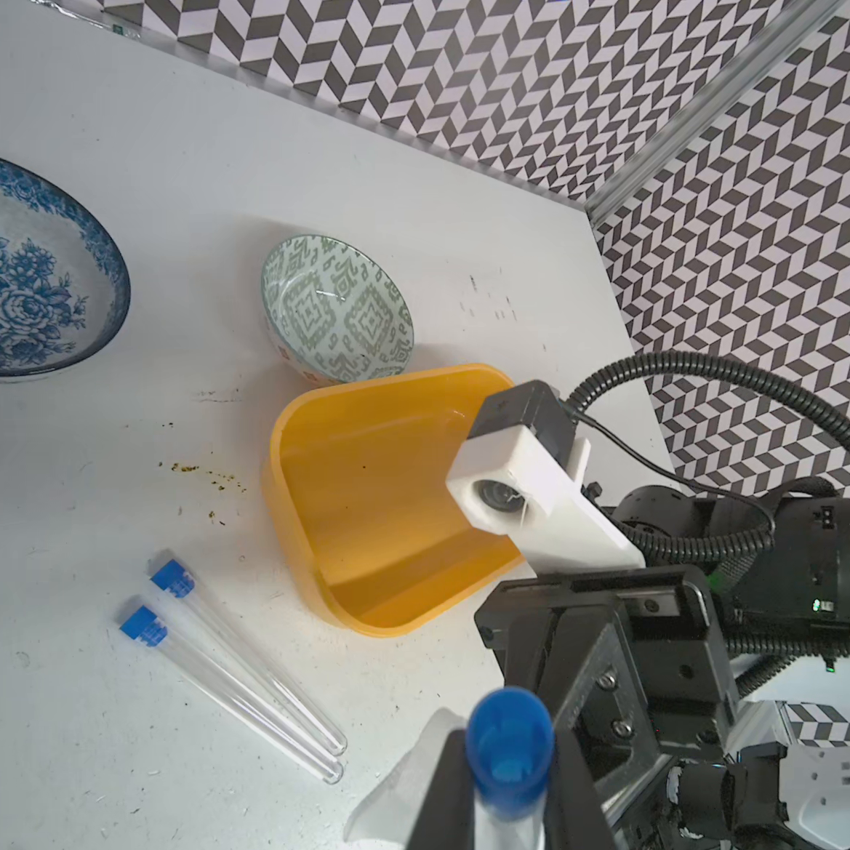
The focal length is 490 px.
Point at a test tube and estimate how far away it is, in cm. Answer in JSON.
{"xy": [142, 625], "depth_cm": 28.3}
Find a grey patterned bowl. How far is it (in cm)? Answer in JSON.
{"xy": [340, 325], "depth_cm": 42.7}
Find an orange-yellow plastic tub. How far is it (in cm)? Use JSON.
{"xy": [389, 555], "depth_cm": 40.9}
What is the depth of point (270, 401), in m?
0.383
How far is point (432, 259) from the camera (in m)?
0.557
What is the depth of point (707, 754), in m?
0.194
